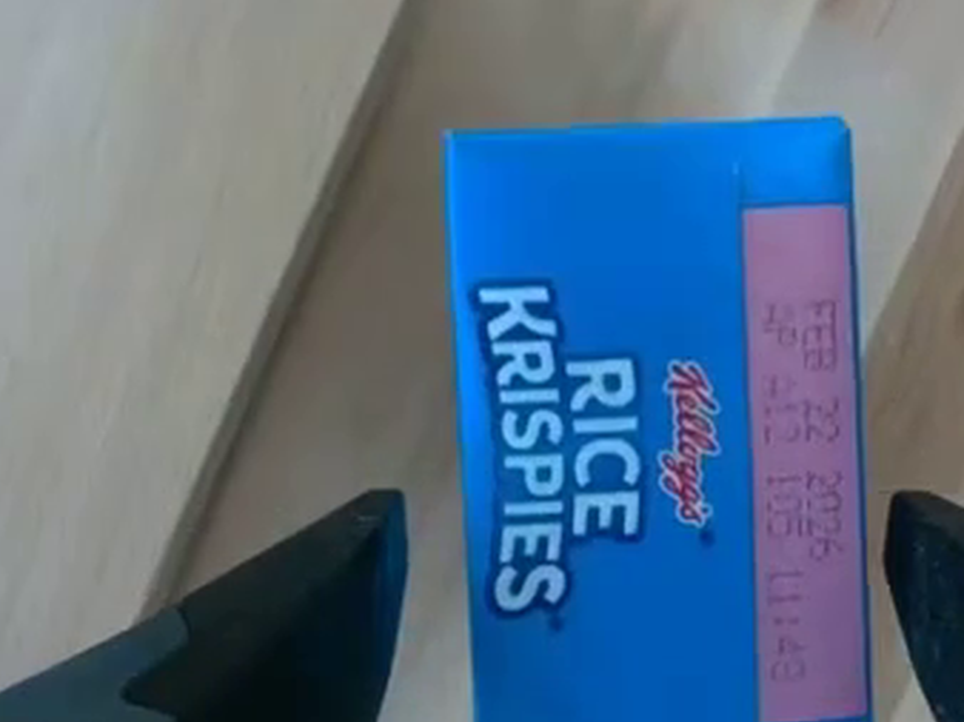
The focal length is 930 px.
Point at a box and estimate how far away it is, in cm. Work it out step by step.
Position in the image: (648, 238)
Edges: (462, 462), (861, 442)
Size in pixels = sqrt((861 - 462)^2 + (462 - 442)^2) = 400 px
Physical size: about 4.1 cm
Depth = focal length * physical size / size in pixels = 930 * 4.1 / 400 = 9.5 cm
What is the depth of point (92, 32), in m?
0.167
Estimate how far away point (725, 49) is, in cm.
21.5
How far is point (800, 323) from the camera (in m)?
0.096
